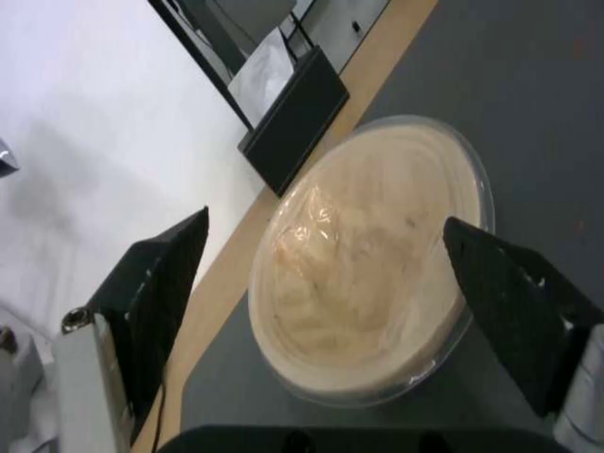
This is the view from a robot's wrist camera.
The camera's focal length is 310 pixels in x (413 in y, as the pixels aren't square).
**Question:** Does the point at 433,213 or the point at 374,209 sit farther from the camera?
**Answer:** point at 374,209

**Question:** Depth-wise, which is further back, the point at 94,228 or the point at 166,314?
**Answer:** point at 94,228

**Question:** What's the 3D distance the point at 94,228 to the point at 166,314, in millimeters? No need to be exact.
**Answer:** 654

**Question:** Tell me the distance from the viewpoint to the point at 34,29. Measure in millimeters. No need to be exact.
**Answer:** 538

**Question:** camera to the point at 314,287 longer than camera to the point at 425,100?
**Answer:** no

